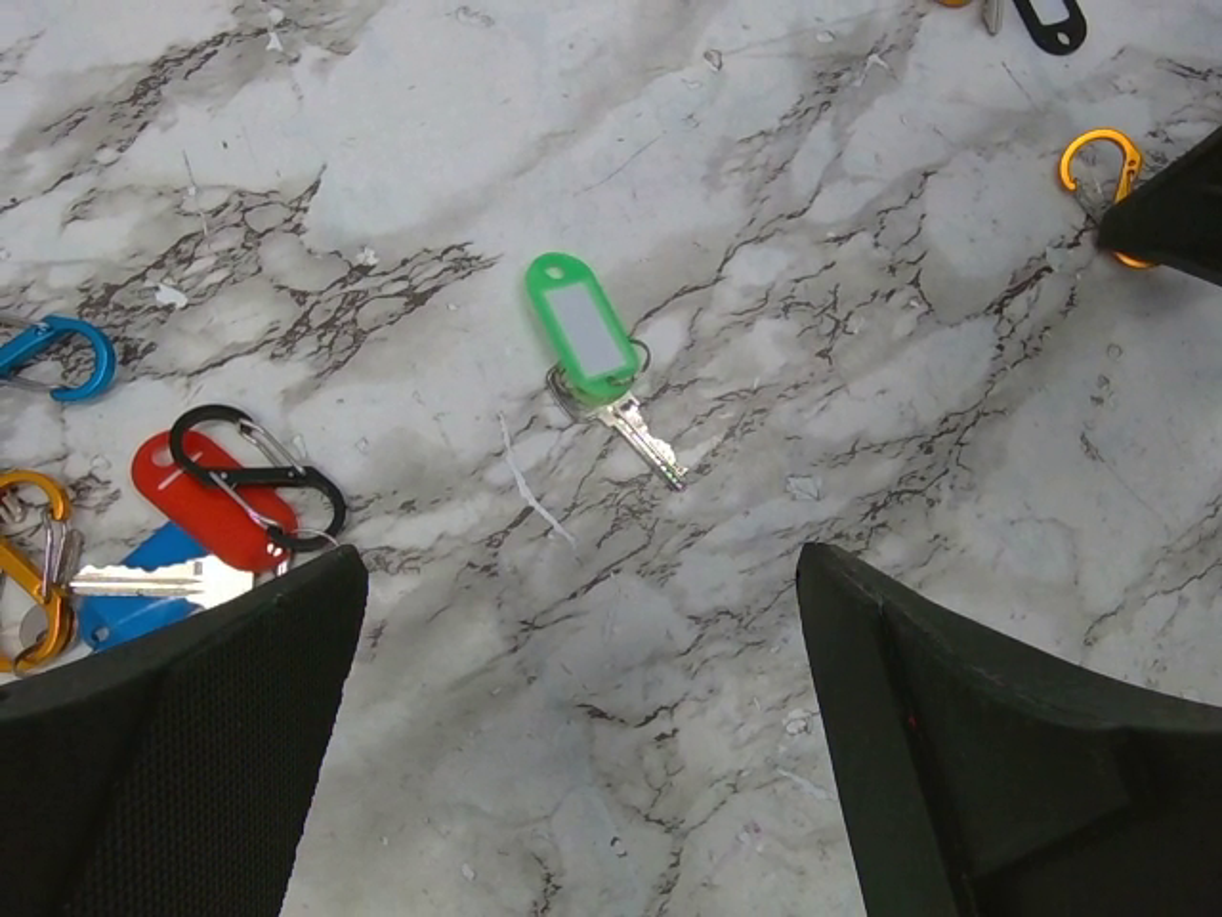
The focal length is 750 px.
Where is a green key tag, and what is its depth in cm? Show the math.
Pixel: (600, 362)
Endpoints: (541, 258), (618, 396)
Size in the image = √((618 − 541)² + (396 − 258)²) = 158 px
Real size ≈ 4.9 cm
Depth = focal length × real size / size in the image = 750 × 4.9 / 158 = 23.3 cm
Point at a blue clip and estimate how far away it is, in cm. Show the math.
Pixel: (41, 335)
Endpoints: (58, 316), (58, 400)
Size in the image = 400 − 316 = 84 px
Real size ≈ 2.2 cm
Depth = focal length × real size / size in the image = 750 × 2.2 / 84 = 19.6 cm
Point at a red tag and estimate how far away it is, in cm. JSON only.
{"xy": [205, 511], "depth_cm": 19.4}
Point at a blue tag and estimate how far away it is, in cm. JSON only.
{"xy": [111, 619], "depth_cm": 19.2}
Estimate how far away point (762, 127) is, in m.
0.24
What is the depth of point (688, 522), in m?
0.22
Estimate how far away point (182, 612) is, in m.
0.20
